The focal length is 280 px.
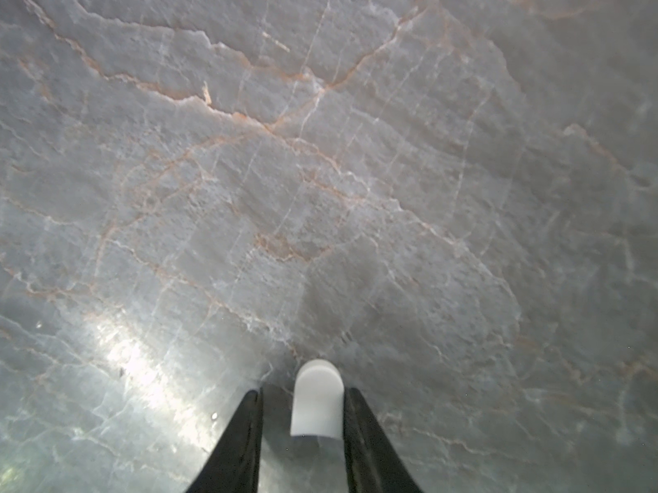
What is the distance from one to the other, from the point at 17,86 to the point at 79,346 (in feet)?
0.300

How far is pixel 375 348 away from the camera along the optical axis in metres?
0.099

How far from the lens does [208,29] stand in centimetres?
9.5

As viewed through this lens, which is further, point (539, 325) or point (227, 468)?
point (539, 325)

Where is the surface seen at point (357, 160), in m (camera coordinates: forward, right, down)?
(0.099, 0.009, -0.029)

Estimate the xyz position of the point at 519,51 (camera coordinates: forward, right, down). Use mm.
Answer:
(104, 67, -65)

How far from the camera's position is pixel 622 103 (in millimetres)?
107

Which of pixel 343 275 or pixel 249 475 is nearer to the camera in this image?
pixel 249 475

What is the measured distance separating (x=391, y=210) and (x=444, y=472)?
0.087 meters

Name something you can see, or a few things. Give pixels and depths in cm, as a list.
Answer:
- small white rounded usb cover [318, 401]: 9.1 cm

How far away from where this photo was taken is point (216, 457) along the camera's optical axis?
62 millimetres

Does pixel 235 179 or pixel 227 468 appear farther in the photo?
pixel 235 179

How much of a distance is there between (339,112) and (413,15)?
0.042 metres

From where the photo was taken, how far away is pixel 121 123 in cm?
9.3

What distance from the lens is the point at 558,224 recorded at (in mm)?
105

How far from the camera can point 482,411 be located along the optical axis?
0.102 m

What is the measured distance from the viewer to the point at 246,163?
0.316 feet

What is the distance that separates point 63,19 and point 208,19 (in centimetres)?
5.3
